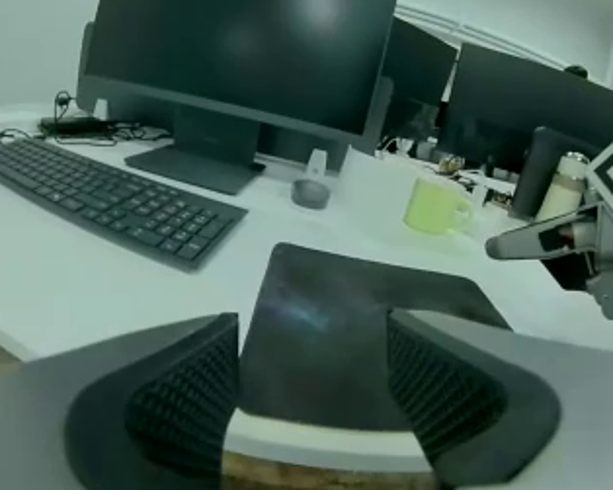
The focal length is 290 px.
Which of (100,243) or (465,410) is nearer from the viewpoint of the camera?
(465,410)

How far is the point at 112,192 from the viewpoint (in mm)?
311

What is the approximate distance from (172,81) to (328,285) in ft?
1.335

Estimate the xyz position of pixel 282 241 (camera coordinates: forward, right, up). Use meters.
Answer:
(0.354, -0.029, 0.004)

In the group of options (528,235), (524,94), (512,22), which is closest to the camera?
(528,235)

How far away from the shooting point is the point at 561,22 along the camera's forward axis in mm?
2065

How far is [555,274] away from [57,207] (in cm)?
52.0

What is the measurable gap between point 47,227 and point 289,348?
0.849 ft

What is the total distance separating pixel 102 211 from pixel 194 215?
99 millimetres

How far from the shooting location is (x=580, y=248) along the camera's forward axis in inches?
8.27

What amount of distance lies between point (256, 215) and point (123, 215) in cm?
16.9

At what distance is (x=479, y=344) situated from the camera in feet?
0.275

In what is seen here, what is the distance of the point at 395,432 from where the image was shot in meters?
0.173

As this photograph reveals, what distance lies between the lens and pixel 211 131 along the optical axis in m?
0.509

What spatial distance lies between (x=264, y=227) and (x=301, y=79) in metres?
0.232

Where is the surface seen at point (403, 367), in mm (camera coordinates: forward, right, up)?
(114, 37, -49)

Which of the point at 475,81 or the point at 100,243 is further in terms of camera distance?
the point at 475,81

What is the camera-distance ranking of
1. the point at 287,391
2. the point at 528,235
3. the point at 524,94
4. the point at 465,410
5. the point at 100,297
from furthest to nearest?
the point at 524,94 → the point at 528,235 → the point at 100,297 → the point at 287,391 → the point at 465,410

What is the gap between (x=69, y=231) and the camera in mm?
254

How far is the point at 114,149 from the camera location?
482 mm

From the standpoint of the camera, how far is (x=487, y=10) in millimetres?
2179

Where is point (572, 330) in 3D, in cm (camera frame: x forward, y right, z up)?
(28.7, 31.4, -12.3)

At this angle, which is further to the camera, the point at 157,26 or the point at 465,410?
the point at 157,26
